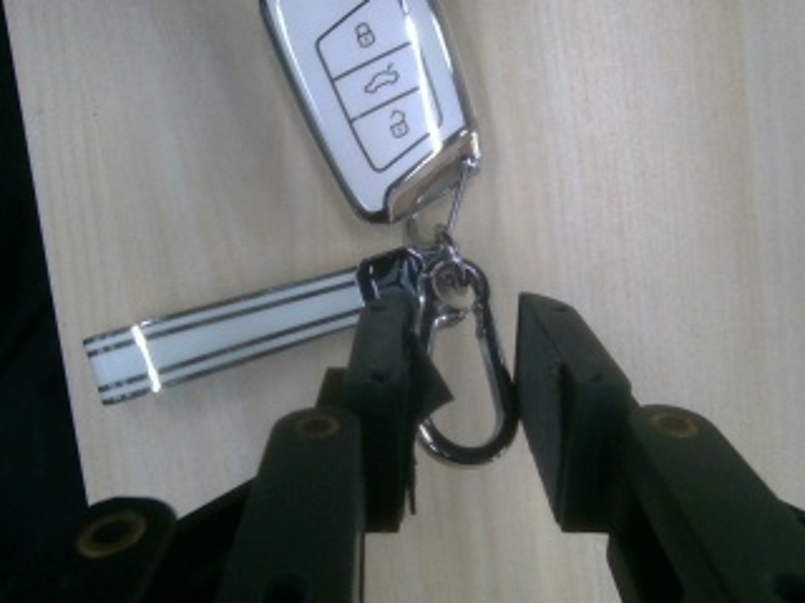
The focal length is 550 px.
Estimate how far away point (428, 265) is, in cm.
11.7
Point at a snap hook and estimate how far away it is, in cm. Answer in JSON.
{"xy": [471, 378], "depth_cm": 14.0}
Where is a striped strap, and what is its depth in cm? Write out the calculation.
Position in the image: (222, 335)
Edges: (219, 301), (236, 362)
Apparent size = √((236 − 219)² + (362 − 301)²) = 63 px
Physical size ≈ 1.6 cm
Depth = focal length × physical size / apparent size = 550 × 1.6 / 63 = 14.0 cm
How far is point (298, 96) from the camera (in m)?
0.126
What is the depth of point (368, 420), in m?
0.075
